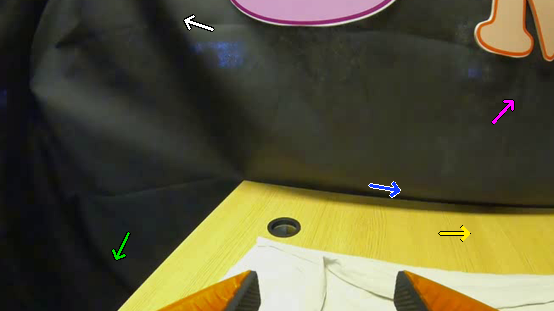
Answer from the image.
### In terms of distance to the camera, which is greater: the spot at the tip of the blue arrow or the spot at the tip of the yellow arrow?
the spot at the tip of the blue arrow

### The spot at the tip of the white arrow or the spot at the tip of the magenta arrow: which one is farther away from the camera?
the spot at the tip of the white arrow

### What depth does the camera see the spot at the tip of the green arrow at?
~0.573 meters

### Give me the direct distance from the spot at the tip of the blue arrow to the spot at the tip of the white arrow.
~0.501 meters

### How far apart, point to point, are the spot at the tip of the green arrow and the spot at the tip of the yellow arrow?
~0.791 meters

